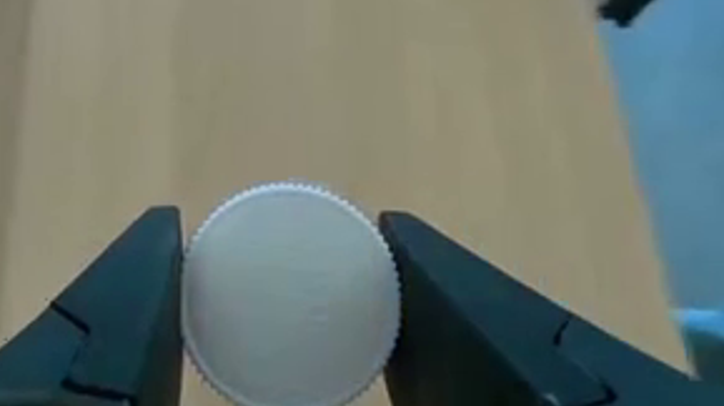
<question>What's the distance from my viewpoint to the white ribbed cap at (289, 296)?
a) 43 mm b) 65 mm c) 98 mm d) 150 mm</question>
<answer>c) 98 mm</answer>
<question>From where this photo was taken, how far away is the surface at (244, 131)?
a) 180 mm b) 361 mm c) 255 mm d) 510 mm</question>
<answer>c) 255 mm</answer>
<question>Give an estimate of the distance between the white ribbed cap at (289, 296) and the surface at (397, 399).
a) 9 mm b) 4 mm c) 19 mm</question>
<answer>c) 19 mm</answer>
<question>Which of the two, the surface at (479, 206) or the surface at (377, 294), is further from the camera?
a) the surface at (479, 206) b) the surface at (377, 294)</question>
<answer>a) the surface at (479, 206)</answer>
